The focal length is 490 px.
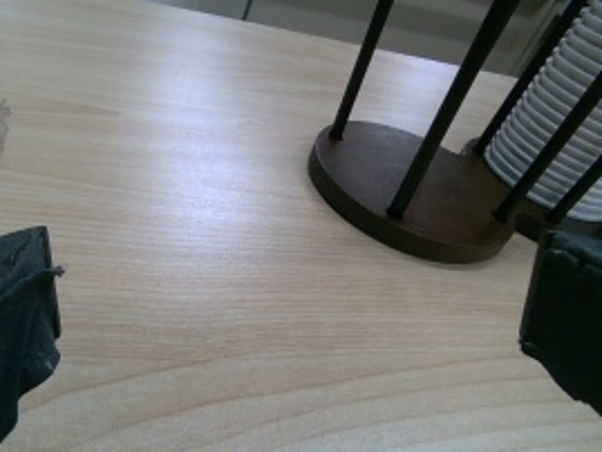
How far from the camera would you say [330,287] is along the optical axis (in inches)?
7.37

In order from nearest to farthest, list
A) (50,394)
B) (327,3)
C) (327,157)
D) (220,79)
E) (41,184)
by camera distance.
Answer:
(50,394), (41,184), (327,157), (220,79), (327,3)

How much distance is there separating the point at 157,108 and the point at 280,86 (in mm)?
105

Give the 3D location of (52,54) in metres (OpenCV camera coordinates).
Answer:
(-0.141, -0.097, 0.262)

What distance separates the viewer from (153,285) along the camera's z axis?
0.518ft

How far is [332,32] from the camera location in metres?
1.580

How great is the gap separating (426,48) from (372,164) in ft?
5.290

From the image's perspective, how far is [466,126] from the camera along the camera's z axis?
382mm

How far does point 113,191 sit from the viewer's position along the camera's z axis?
0.188m

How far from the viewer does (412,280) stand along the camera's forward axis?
209 millimetres

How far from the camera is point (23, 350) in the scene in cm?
7.0

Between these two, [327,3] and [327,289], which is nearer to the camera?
[327,289]

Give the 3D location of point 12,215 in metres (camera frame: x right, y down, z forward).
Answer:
(-0.102, -0.004, 0.159)

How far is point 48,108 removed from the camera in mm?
218

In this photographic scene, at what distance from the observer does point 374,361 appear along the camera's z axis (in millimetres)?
166

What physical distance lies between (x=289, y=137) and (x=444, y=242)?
10.4 centimetres

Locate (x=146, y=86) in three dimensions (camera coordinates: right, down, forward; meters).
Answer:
(-0.088, -0.079, 0.269)

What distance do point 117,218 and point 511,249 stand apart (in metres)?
0.193

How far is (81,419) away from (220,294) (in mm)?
63

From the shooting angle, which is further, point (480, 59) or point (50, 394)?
point (480, 59)

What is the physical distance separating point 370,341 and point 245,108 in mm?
169

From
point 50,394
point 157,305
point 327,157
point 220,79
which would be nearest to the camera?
point 50,394

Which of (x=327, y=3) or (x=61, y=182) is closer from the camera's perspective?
(x=61, y=182)
